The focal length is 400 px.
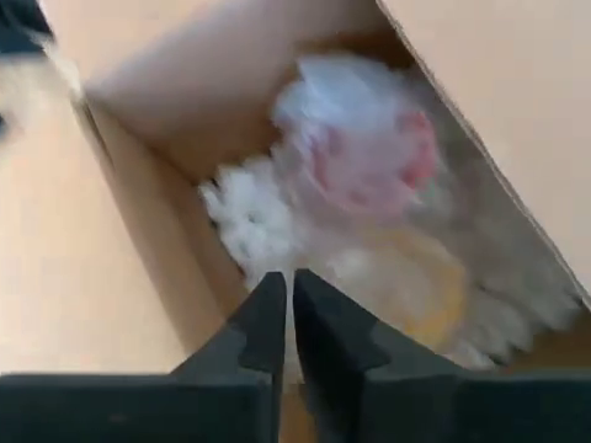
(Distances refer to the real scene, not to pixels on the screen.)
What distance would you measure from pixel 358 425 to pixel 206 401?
0.036m

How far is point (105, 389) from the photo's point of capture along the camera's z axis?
0.032m

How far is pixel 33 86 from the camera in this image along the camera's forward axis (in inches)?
18.49

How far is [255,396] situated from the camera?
0.034m

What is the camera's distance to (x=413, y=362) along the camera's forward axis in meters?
0.062

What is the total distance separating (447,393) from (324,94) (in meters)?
0.242

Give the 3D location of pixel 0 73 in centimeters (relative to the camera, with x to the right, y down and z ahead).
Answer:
(-37.9, -19.1, 47.5)

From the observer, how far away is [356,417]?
6.1 cm

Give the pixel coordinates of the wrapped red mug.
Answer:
[367, 145]

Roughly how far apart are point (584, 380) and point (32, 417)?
0.048 metres

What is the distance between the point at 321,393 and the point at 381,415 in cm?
2.7

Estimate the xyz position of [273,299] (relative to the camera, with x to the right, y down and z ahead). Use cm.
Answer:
(-0.5, 1.7, 8.4)

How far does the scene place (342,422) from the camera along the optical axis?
0.068 m

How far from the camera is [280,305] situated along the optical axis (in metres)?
0.081

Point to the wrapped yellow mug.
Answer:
(409, 292)

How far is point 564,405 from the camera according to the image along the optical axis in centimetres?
3.7
